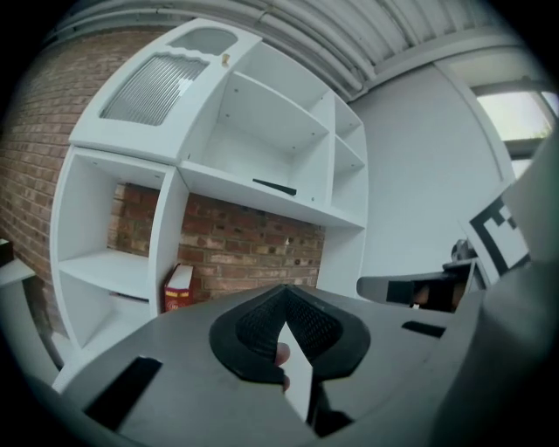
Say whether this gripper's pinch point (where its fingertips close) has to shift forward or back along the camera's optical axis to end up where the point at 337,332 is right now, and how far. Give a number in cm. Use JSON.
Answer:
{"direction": "back", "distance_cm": 5.7}

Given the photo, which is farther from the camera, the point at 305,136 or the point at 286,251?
the point at 286,251

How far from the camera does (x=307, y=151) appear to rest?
1.728 feet

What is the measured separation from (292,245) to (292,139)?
1.695 ft

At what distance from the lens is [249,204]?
45.8 centimetres

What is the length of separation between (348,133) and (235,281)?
1.036 m

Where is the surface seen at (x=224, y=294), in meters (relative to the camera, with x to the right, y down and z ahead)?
(-0.254, 0.320, 0.512)

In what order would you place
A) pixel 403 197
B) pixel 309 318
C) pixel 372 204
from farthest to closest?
pixel 372 204 > pixel 403 197 > pixel 309 318

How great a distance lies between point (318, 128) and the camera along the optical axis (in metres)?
0.420

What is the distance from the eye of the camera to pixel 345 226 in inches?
23.96

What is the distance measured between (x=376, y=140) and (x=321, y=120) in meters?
0.731

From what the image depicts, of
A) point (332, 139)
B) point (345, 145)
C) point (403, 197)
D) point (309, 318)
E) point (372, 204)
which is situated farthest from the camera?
point (372, 204)

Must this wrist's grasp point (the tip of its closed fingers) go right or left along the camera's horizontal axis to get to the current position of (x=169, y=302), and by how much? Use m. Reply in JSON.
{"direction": "left", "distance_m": 0.225}

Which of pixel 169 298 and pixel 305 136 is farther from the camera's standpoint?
pixel 305 136

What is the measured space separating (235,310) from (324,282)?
28.17 inches

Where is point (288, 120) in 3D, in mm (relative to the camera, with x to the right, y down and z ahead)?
(25, -367, 408)

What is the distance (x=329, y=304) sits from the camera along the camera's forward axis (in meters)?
0.073

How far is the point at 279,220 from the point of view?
657mm

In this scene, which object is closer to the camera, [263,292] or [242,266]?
[263,292]

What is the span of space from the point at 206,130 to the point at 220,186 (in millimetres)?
213

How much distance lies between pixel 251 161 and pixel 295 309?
55.2cm

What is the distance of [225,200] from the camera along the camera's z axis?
445 mm

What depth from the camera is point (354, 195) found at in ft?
1.980

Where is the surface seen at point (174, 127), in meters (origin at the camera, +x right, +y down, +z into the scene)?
(-0.197, -0.175, 0.170)

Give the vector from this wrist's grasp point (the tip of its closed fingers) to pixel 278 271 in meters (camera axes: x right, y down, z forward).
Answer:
(-0.026, 0.203, 0.543)

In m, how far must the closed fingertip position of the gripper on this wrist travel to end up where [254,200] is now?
0.317

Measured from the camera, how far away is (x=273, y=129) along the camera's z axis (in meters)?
0.463
